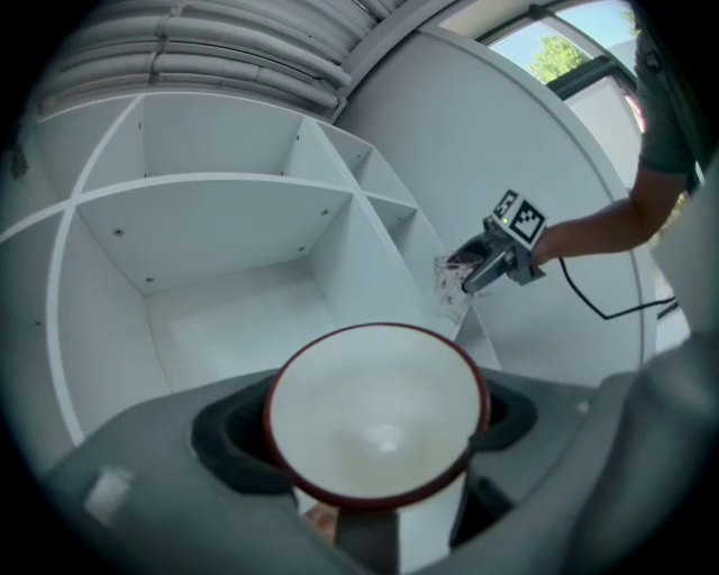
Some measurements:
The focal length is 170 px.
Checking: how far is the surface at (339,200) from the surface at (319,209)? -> roughly 4.2 cm
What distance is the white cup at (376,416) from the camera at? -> Maybe 8.0 cm.
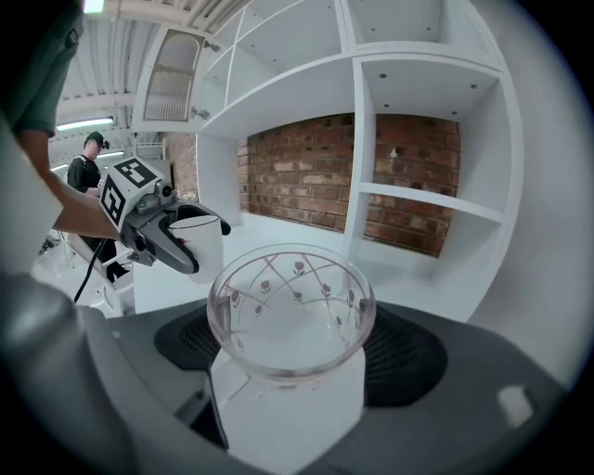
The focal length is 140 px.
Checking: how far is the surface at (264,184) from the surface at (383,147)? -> roughly 62.9 cm
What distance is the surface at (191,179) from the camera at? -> Maybe 147.1 cm.
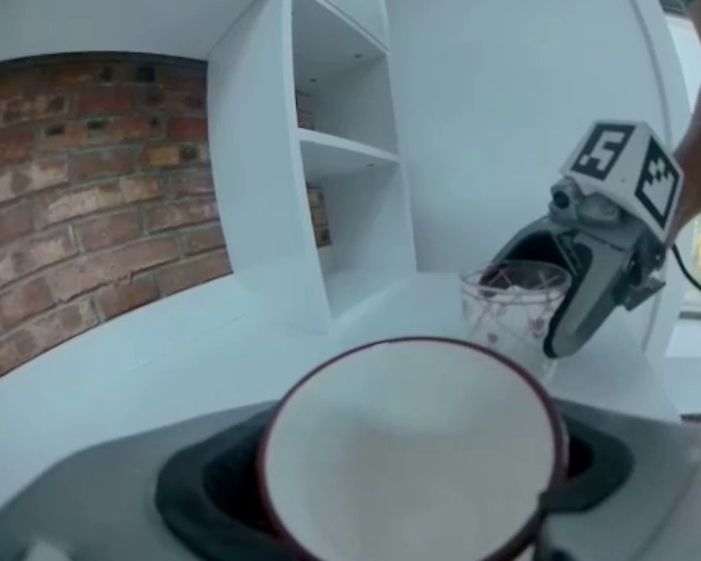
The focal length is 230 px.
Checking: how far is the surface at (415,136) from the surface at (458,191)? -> roughly 25.0 cm
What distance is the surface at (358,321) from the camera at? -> Maybe 34.0 cm.
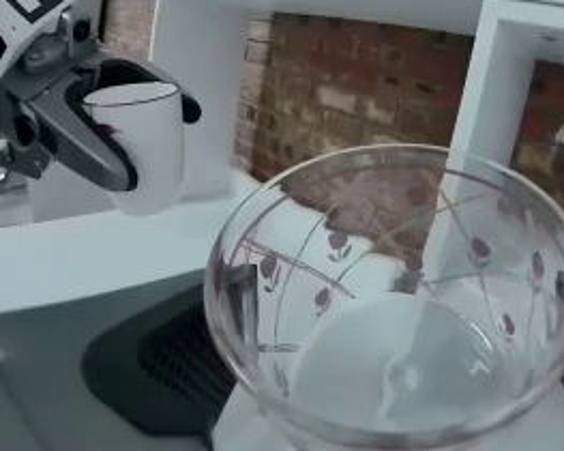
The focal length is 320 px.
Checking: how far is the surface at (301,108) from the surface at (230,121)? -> roughly 22.1 cm
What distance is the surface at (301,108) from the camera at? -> Maybe 81.9 cm.
